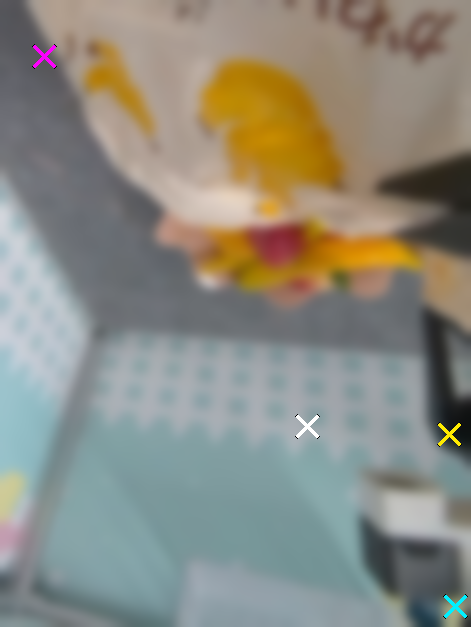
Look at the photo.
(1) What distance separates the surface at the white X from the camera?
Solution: The surface at the white X is at a depth of 849 millimeters.
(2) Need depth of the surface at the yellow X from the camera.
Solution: The surface at the yellow X sits 325 millimeters from the camera.
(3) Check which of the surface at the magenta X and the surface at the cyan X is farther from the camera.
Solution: From the camera's viewpoint, the farther of the surface at the magenta X and the surface at the cyan X is the surface at the magenta X.
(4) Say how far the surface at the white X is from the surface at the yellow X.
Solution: The distance from the surface at the white X to the surface at the yellow X is 535 millimeters.
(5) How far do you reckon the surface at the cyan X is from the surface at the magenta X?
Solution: The estimated distance from the surface at the magenta X to the surface at the cyan X is 452 millimeters.
